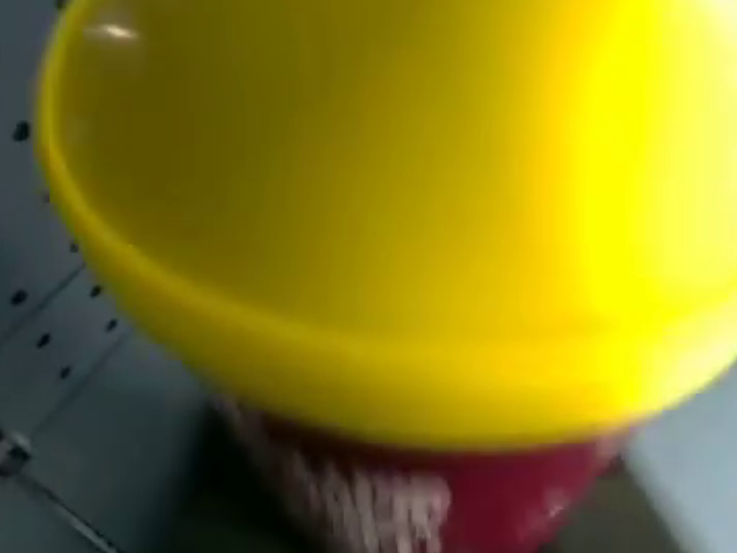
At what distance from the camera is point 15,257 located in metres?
0.203

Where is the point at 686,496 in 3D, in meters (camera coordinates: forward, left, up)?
(0.249, -0.113, -0.079)

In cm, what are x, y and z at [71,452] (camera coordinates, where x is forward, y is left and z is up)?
(24.2, 10.8, -6.4)

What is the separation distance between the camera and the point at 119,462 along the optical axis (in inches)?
9.50

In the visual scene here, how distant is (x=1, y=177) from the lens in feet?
0.606

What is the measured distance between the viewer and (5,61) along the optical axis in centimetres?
16.9

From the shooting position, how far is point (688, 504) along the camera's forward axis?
24.7 centimetres

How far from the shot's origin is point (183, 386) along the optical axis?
26.0cm

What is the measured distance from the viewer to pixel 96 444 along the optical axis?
0.801 ft

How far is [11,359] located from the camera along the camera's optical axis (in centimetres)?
22.2

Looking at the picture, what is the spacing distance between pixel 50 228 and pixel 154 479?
95mm

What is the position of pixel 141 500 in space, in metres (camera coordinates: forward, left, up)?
(0.234, 0.079, -0.079)

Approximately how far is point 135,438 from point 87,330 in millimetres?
43

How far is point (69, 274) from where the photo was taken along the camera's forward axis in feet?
0.744
